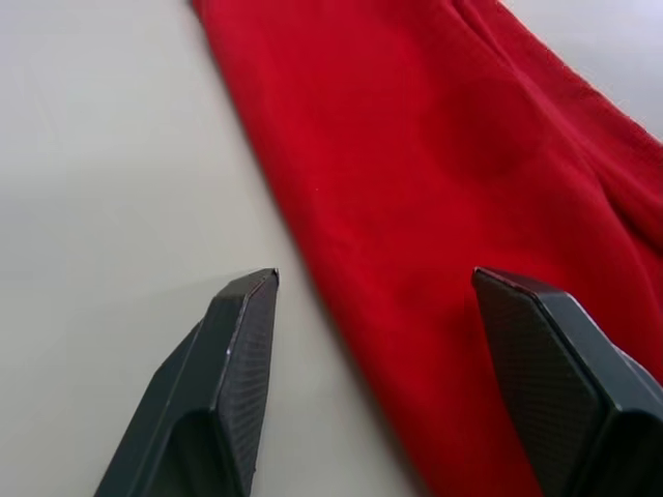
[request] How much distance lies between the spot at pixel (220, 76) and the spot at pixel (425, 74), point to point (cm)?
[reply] That's roughly 7.5 cm.
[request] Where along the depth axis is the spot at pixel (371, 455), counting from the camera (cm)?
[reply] Estimated at 9.3 cm.
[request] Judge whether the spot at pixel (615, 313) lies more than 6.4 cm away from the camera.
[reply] yes
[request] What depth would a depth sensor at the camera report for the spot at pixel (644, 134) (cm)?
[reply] Its depth is about 13.1 cm.
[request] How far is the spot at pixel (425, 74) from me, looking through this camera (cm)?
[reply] The spot at pixel (425, 74) sits about 14.6 cm away.
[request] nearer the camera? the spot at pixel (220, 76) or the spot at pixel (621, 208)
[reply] I'd say the spot at pixel (621, 208).
